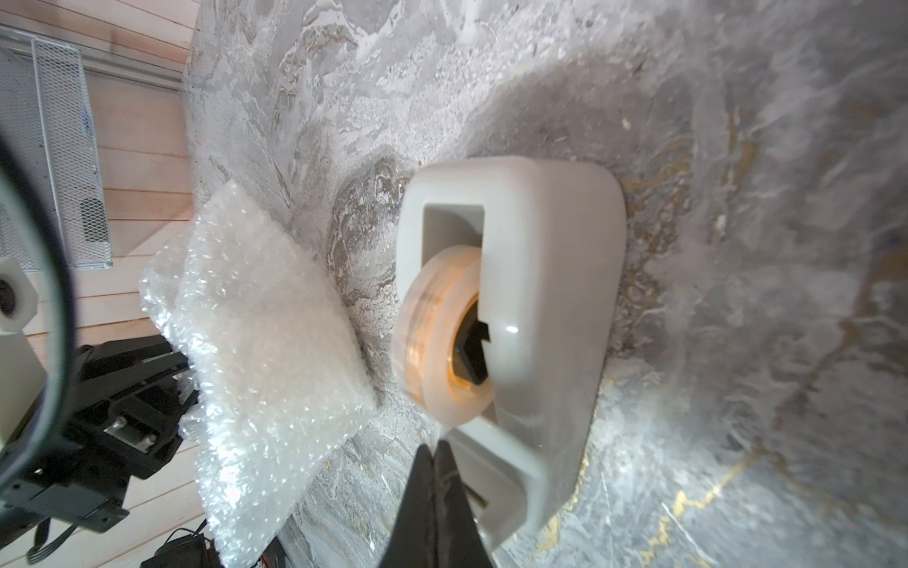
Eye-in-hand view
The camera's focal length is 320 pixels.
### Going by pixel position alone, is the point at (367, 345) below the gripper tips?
no

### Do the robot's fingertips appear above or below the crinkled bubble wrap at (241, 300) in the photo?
below

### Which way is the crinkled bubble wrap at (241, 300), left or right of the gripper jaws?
left

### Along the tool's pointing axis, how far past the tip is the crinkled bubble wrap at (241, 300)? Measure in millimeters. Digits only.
89

